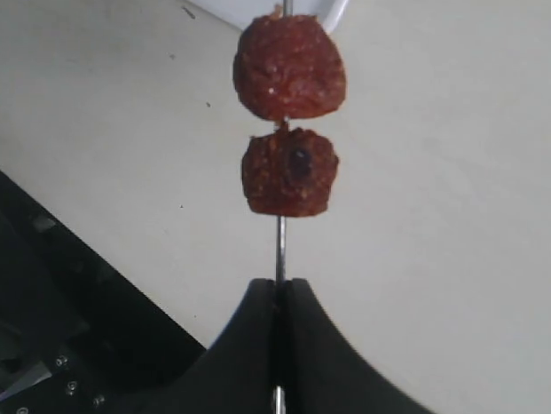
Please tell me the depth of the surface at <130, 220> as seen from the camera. Approximately 14.1 inches
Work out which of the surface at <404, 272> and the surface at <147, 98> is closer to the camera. The surface at <404, 272>
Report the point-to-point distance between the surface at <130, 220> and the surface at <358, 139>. Approximately 8.1 inches
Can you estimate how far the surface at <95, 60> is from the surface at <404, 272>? Approximately 11.2 inches
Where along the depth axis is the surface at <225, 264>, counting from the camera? Approximately 12.3 inches
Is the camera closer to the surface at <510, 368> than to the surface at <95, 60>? Yep
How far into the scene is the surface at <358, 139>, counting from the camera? Approximately 9.6 inches
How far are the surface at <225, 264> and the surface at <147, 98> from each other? Approximately 5.4 inches
